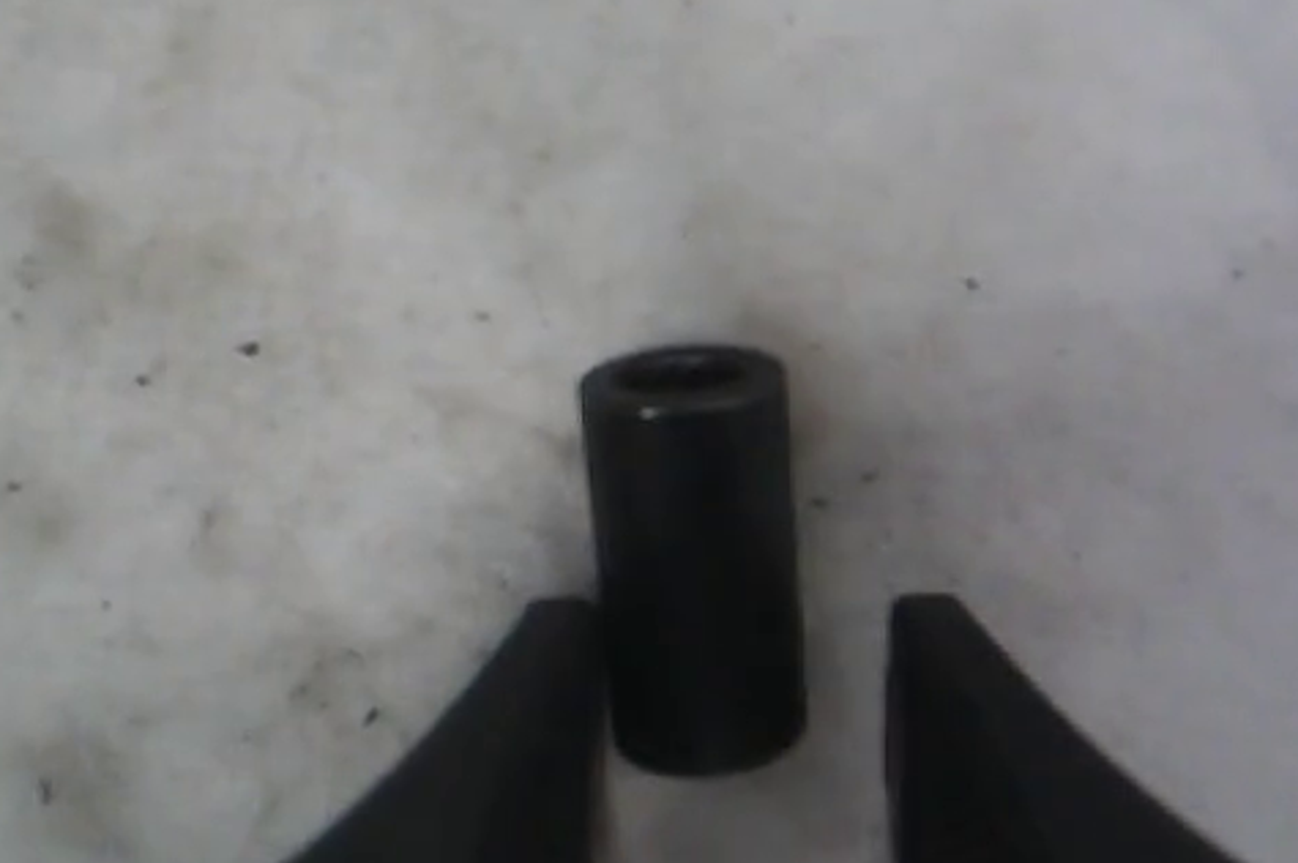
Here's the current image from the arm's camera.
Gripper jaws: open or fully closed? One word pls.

Open

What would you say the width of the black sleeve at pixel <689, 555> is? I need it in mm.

I'd put it at 17 millimeters.

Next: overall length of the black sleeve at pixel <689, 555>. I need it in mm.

I make the black sleeve at pixel <689, 555> about 37 millimeters.

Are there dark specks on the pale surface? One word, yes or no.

Yes

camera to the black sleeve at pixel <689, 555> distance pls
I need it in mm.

Depth: 110 millimeters.

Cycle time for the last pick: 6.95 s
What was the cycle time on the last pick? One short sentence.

The last pick's cycle time was 6.95 s.

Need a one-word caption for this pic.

Cylinder

